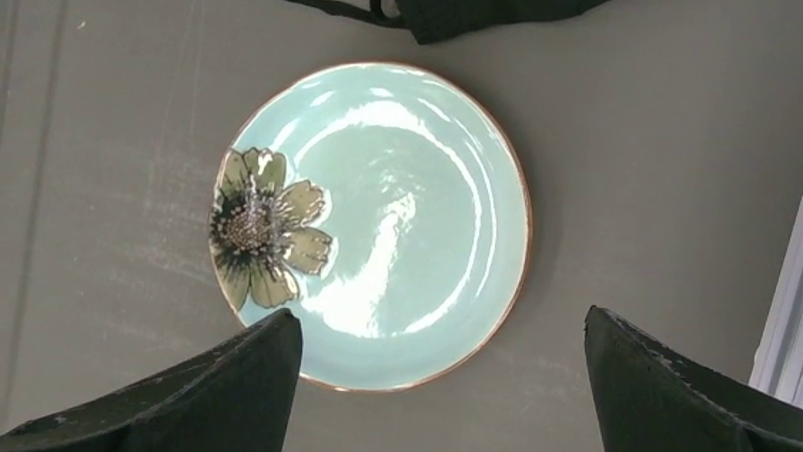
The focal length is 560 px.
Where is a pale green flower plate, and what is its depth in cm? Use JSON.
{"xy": [372, 206], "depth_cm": 34.9}
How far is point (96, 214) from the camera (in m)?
0.377
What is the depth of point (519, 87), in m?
0.341
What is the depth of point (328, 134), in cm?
34.7
